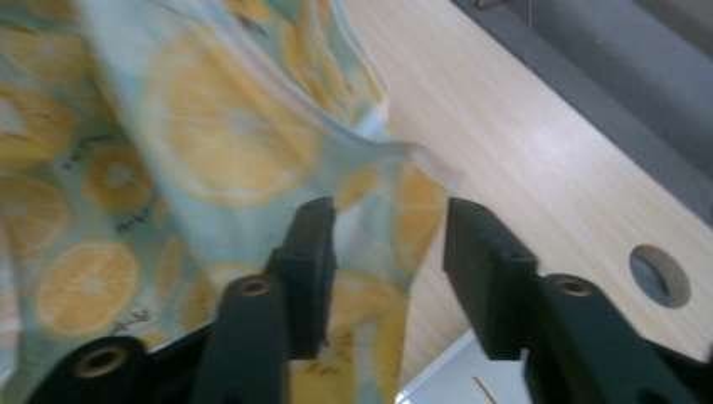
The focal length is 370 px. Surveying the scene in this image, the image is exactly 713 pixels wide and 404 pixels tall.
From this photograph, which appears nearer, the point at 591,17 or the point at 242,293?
the point at 242,293

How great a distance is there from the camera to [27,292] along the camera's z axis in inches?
7.26

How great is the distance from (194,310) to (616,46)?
173.8 centimetres

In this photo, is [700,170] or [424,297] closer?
[424,297]

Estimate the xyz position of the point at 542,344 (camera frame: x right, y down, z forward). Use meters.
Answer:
(0.034, 0.026, 0.066)

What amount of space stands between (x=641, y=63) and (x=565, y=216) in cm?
150.6

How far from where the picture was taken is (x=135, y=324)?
0.613 ft

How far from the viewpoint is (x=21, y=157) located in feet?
0.655

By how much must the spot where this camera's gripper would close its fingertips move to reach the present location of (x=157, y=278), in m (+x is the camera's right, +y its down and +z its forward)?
(-0.117, 0.033, 0.086)

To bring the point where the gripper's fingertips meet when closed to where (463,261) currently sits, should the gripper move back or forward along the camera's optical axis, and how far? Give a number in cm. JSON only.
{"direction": "back", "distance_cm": 2.2}

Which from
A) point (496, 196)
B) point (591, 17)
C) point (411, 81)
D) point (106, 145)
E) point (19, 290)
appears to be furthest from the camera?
point (591, 17)

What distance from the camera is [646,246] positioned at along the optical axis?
284 mm

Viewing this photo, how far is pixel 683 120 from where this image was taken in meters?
1.291

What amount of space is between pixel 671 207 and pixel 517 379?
0.725 feet

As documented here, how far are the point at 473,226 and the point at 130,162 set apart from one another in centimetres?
20.8

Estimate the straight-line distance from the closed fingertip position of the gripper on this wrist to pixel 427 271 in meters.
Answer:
0.135

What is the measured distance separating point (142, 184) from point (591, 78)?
1.635m

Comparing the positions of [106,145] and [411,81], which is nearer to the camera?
[106,145]

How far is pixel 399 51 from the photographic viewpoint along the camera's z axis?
325mm

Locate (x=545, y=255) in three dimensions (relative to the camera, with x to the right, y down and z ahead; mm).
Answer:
(136, 37, 260)

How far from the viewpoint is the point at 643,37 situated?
136.0 centimetres

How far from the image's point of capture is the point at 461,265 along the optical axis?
91 mm

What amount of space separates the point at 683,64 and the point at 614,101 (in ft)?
0.901

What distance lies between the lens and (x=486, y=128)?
304 mm

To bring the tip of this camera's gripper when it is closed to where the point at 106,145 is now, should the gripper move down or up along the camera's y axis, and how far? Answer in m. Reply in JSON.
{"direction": "up", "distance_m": 0.042}

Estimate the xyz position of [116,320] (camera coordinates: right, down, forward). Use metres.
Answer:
(-0.122, 0.060, 0.186)

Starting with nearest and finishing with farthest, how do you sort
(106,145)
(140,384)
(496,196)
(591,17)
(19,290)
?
(140,384)
(19,290)
(106,145)
(496,196)
(591,17)
